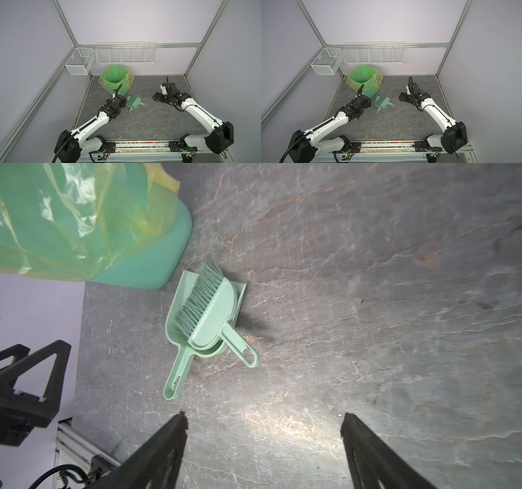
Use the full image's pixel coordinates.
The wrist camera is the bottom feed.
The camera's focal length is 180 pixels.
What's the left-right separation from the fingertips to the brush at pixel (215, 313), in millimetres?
76 millimetres left
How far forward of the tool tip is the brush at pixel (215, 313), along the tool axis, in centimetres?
21.1 centimetres
